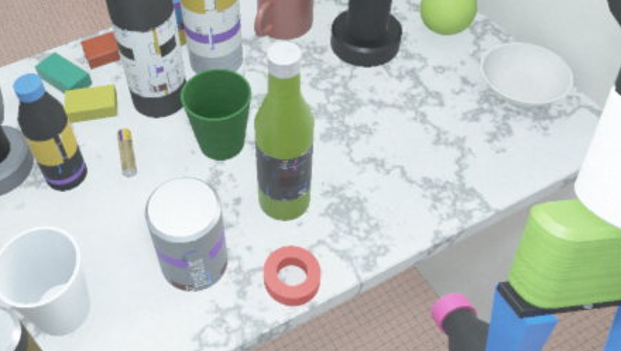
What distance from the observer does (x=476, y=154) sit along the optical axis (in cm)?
79.3

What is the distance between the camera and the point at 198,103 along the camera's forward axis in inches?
29.80

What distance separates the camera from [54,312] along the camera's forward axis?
578 mm

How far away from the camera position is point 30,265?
2.036 feet

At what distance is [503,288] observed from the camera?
35.9 centimetres

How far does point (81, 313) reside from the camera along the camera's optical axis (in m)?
0.62

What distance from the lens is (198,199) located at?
1.994 feet

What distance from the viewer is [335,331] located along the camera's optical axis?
142.1 cm

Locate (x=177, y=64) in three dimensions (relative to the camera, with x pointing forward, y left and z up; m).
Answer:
(0.761, 0.165, 0.137)

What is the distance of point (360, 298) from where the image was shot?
147.0cm
